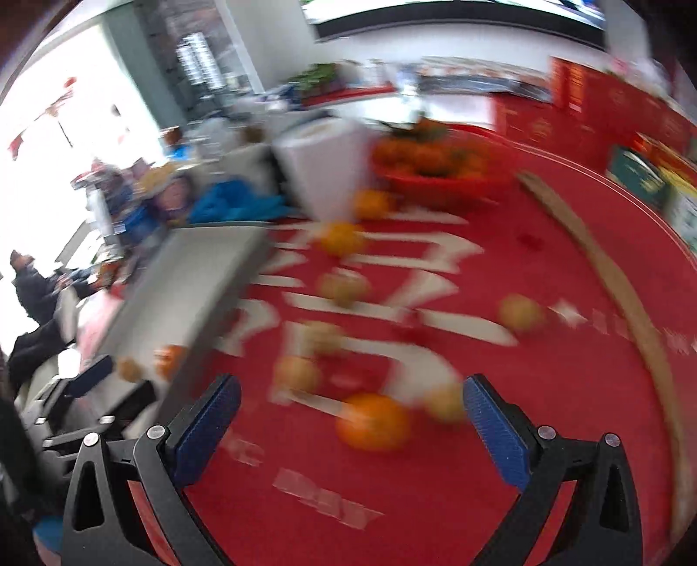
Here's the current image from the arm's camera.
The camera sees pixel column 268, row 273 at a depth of 26.7 centimetres.
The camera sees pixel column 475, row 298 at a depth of 18.9 centimetres.
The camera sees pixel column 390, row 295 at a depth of 21.2 centimetres.
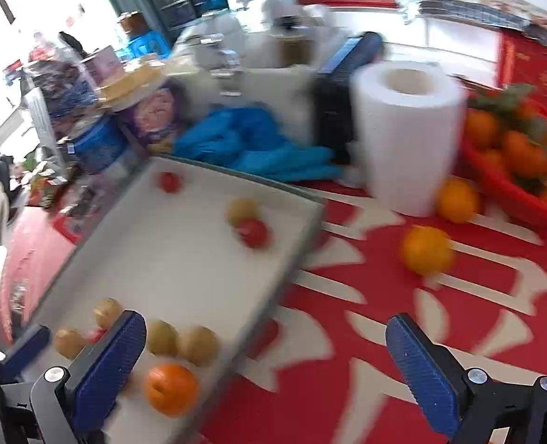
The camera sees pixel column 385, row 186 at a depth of 21.3 centimetres.
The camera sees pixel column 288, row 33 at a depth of 19.2 centimetres.
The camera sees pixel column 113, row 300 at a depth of 21.0 centimetres.
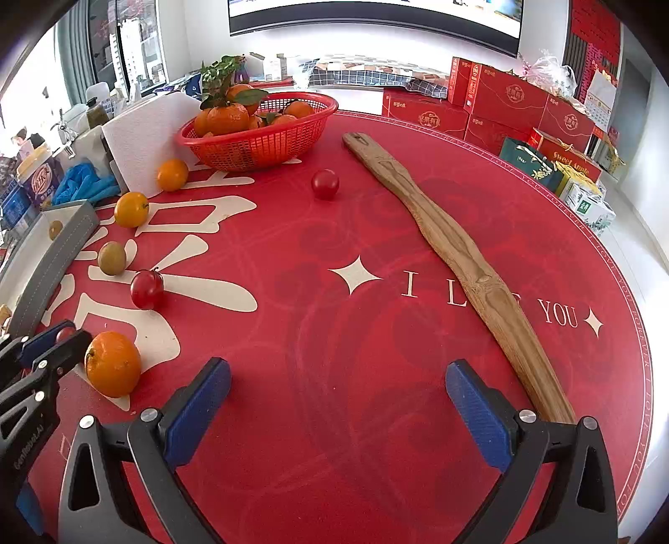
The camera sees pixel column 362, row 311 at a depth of 13.2 centimetres.
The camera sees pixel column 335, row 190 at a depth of 18.2 centimetres.
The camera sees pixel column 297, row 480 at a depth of 8.4 centimetres.
